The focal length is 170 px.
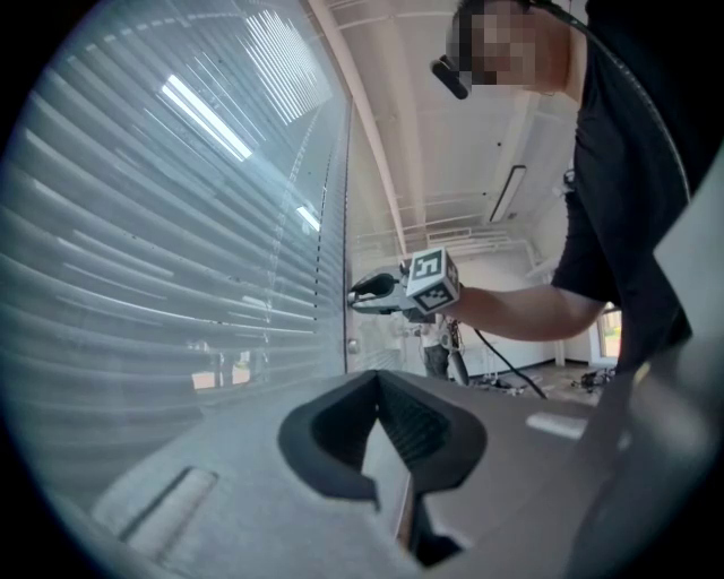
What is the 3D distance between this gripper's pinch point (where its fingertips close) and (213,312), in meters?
0.142

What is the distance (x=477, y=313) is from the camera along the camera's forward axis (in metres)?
0.279

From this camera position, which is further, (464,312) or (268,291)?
(464,312)

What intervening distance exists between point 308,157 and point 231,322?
0.313 meters

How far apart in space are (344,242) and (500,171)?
326.2cm

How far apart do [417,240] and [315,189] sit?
3.831m

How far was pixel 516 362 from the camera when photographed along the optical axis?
2616 millimetres

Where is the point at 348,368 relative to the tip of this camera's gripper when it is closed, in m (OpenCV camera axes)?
(-0.042, 0.098, 0.185)

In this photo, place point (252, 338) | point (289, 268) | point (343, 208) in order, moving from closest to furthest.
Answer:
point (252, 338), point (289, 268), point (343, 208)

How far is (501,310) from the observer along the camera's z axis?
26.4 cm

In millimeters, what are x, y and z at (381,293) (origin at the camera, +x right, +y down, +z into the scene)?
(30, 15, 352)

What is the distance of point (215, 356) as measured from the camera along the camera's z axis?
0.355 feet

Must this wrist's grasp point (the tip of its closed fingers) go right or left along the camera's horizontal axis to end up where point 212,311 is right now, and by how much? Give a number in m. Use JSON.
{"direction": "left", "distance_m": 0.139}

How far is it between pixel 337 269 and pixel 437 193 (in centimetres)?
322.6

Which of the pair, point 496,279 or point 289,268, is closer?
point 289,268

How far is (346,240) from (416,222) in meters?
3.607

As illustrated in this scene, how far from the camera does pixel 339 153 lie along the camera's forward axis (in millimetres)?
413

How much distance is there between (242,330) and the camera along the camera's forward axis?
140 millimetres

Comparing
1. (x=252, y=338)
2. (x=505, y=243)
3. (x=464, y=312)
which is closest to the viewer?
(x=252, y=338)

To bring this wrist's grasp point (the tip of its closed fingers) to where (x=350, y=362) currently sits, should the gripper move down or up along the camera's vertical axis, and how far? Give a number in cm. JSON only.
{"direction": "down", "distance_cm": 9.0}

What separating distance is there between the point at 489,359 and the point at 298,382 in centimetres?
378.1

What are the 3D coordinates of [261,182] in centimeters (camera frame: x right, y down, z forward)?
(-13.3, -13.1, 17.5)

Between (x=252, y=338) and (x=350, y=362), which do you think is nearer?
(x=252, y=338)

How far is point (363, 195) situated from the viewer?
2.002ft

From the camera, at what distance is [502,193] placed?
6.031 ft

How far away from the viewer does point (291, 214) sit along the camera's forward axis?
22.6 cm

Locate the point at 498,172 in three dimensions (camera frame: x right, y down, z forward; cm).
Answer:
(215.3, -188.1, 208.1)
